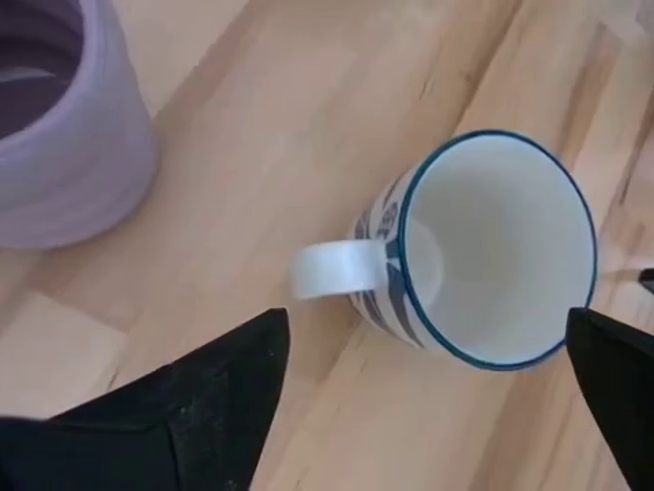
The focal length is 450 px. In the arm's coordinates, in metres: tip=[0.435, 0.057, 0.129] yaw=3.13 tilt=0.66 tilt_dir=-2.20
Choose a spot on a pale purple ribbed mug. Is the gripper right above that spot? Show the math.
Pale purple ribbed mug: pixel (57, 145)
Where the gripper would land: (307, 322)
Gap right in the image: about -0.090 m
Gap up in the image: about 0.045 m
Image right, in the arm's axes = (cos(yaw), sin(yaw)) = (cos(3.13), sin(3.13)) = (-1.000, 0.012)
Image up, in the arm's axes = (-sin(yaw), cos(yaw)) = (-0.012, -1.000)
Move = gap right * image right + gap up * image up = -0.090 * (-1.000, 0.012) + 0.045 * (-0.012, -1.000) = (0.089, -0.046) m
Goal = tip + move = (0.435, 0.057) + (0.089, -0.046) = (0.524, 0.011) m
Length of the move = sqrt(0.089^2 + (-0.046)^2) = 0.100 m
Lined up (within 0.02 m)? 0.100 >= 0.02, so no
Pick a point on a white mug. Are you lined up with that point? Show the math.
White mug: pixel (463, 266)
Where the gripper would land: (307, 322)
Gap right in the image: about 0.083 m
Gap up in the image: about 0.031 m
Image right, in the arm's axes = (cos(yaw), sin(yaw)) = (cos(3.13), sin(3.13)) = (-1.000, 0.012)
Image up, in the arm's axes = (-sin(yaw), cos(yaw)) = (-0.012, -1.000)
Move = gap right * image right + gap up * image up = 0.083 * (-1.000, 0.012) + 0.031 * (-0.012, -1.000) = (-0.083, -0.030) m
Goal = tip + move = (0.435, 0.057) + (-0.083, -0.030) = (0.352, 0.027) m
Length of the move = sqrt((-0.083)^2 + (-0.030)^2) = 0.088 m
Lined up (within 0.02 m)? 0.088 >= 0.02, so no
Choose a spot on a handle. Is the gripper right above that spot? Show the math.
Handle: pixel (338, 268)
Where the gripper would land: (307, 322)
Gap right in the image: about -0.012 m (measured parallel to the ground, though from here the point appears right of the landing spot)
Gap up in the image: about 0.018 m
Image right, in the arm's axes = (cos(yaw), sin(yaw)) = (cos(3.13), sin(3.13)) = (-1.000, 0.012)
Image up, in the arm's axes = (-sin(yaw), cos(yaw)) = (-0.012, -1.000)
Move = gap right * image right + gap up * image up = -0.012 * (-1.000, 0.012) + 0.018 * (-0.012, -1.000) = (0.012, -0.018) m
Goal = tip + move = (0.435, 0.057) + (0.012, -0.018) = (0.447, 0.039) m
Length of the move = sqrt(0.012^2 + (-0.018)^2) = 0.022 m
Lined up (within 0.02 m)? 0.022 >= 0.02, so no
